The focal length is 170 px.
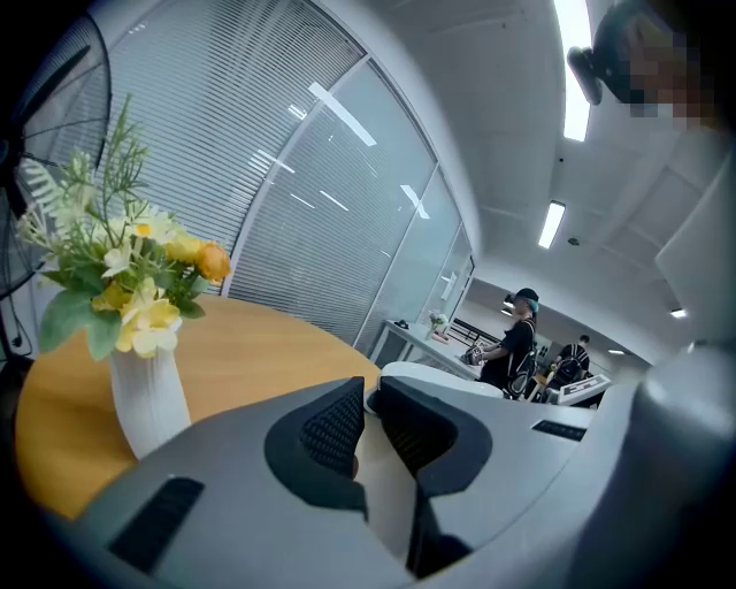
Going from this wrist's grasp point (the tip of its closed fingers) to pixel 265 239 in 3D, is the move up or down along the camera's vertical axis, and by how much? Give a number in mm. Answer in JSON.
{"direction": "up", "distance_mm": 308}

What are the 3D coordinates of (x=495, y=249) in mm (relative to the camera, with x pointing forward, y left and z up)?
(3420, -2895, 1025)

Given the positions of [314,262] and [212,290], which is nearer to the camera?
[212,290]

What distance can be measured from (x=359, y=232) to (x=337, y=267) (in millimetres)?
267

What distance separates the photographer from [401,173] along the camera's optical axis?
1.109 meters

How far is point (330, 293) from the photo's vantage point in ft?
3.731

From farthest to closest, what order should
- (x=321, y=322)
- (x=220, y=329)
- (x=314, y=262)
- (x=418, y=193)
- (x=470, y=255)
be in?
1. (x=470, y=255)
2. (x=418, y=193)
3. (x=321, y=322)
4. (x=314, y=262)
5. (x=220, y=329)

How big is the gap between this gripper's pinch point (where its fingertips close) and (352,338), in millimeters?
1425

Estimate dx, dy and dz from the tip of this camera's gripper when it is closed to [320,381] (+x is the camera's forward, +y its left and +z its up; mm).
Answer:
(356, 151, -204)

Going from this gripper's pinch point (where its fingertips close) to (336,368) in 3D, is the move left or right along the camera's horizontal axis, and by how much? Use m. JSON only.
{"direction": "left", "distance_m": 0.121}

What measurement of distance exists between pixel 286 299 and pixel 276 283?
0.120m

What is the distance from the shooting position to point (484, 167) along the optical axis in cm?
198.4

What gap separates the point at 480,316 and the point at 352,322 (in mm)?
5005

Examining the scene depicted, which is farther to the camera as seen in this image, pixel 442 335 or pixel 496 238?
pixel 496 238

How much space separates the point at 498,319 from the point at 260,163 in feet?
19.909

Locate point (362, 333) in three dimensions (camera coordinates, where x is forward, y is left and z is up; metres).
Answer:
(1.557, 0.057, -0.361)

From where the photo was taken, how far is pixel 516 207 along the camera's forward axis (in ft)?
7.684

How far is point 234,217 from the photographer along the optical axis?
1.955 feet

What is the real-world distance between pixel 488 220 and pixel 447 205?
200.0cm

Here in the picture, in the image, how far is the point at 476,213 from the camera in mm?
2410

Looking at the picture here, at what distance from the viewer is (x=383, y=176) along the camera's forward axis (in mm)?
1020

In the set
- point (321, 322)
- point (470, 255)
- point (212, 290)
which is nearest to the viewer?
point (212, 290)

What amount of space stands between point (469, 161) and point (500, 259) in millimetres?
2517

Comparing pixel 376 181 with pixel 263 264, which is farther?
pixel 376 181

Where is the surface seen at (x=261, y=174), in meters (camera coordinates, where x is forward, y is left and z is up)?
(0.590, 0.463, 0.515)

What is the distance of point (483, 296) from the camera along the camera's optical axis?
4.822 meters

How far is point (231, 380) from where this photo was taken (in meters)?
0.304
